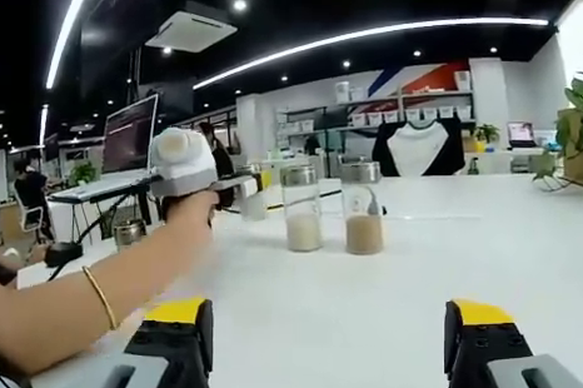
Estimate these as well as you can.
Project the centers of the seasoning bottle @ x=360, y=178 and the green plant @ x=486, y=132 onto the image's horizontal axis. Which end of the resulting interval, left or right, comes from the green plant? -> Right.
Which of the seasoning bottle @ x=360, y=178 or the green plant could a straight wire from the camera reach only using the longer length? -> The green plant.
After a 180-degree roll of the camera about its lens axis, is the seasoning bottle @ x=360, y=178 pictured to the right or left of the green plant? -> Right.
